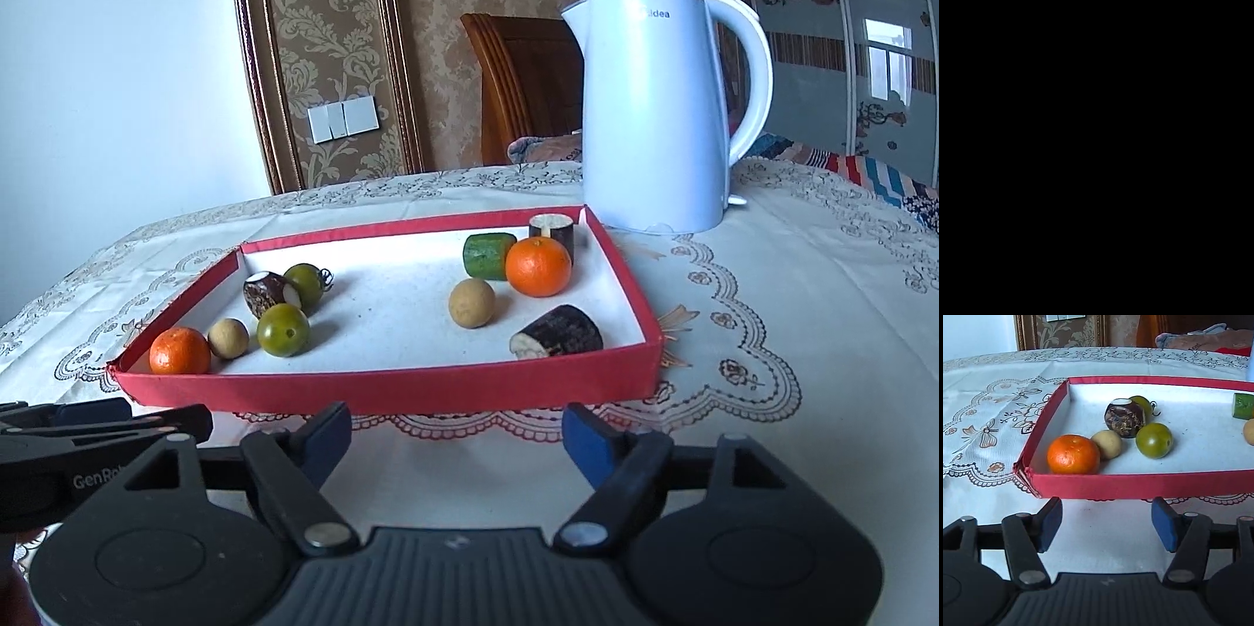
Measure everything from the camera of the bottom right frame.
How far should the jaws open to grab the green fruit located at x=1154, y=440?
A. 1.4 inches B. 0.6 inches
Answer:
A
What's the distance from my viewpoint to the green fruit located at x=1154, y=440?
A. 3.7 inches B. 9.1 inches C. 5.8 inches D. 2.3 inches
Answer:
B
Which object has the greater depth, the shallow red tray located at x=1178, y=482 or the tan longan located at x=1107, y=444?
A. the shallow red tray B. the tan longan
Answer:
B
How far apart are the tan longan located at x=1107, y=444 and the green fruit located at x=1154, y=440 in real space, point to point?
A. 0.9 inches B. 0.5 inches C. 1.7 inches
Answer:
C
